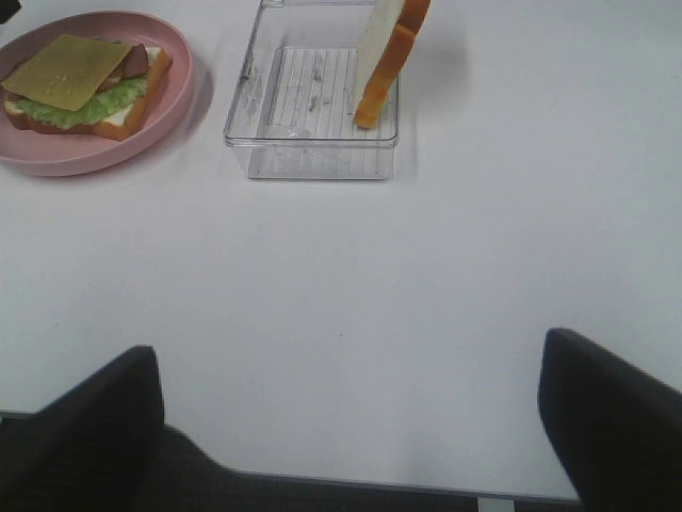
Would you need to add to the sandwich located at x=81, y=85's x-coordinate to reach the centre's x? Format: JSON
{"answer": "yes"}
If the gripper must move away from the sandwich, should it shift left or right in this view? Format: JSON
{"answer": "right"}
